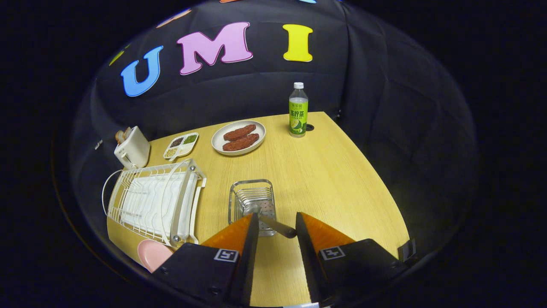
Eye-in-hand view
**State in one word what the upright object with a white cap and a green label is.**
Bottle

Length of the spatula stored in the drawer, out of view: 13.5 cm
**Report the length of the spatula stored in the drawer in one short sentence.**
The spatula in the drawer is 13.5 cm long.

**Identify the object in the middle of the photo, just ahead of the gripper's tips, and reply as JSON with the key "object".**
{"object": "wire basket"}

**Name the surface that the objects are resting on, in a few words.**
A light wooden table

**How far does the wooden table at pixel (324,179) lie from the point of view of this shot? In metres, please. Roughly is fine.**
0.34 metres

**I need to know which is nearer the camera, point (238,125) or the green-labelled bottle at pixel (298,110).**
the green-labelled bottle at pixel (298,110)

